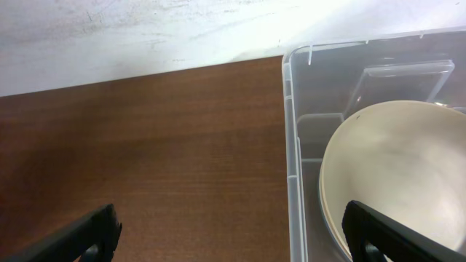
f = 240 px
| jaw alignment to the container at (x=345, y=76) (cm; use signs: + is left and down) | (-13.6, -0.7) |
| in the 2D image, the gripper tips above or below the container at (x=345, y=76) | below |
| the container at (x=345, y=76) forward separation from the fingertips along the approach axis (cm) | 21.6 |
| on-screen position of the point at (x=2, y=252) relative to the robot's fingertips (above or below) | below |
